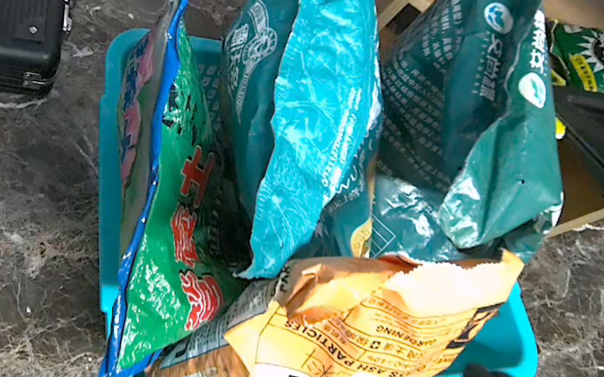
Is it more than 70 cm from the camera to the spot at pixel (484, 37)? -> no
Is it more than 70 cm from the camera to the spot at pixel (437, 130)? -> no
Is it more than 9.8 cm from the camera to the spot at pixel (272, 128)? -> yes
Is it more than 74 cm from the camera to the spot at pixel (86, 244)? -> no
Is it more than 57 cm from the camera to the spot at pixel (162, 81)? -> no
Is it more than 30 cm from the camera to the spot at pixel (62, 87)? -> yes
